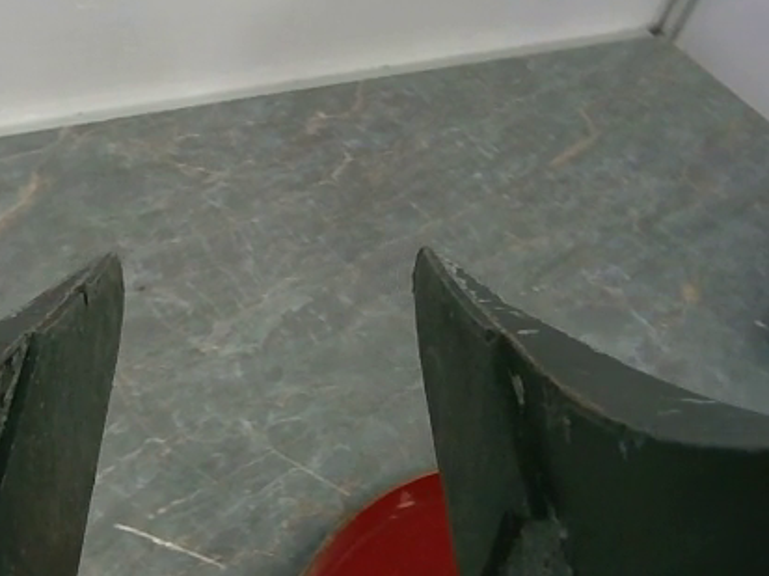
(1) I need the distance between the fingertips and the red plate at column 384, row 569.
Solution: about 35.0cm
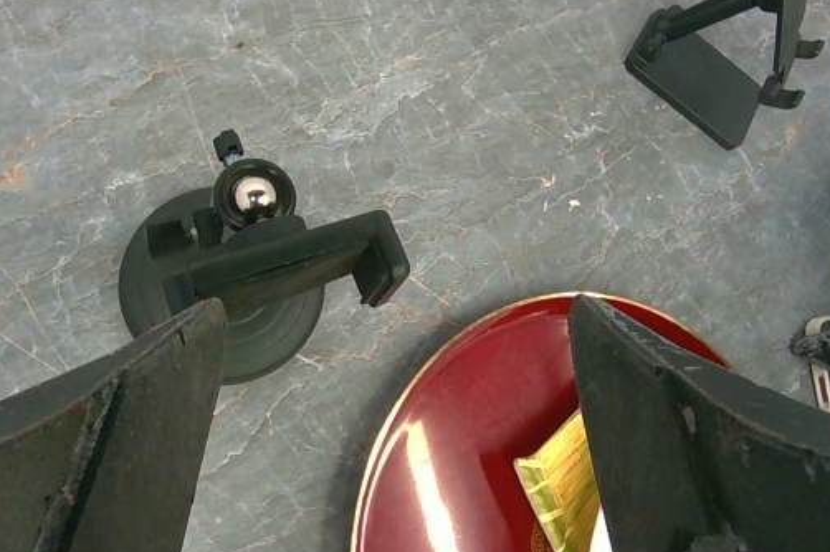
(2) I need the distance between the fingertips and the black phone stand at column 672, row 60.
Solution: about 44.5cm
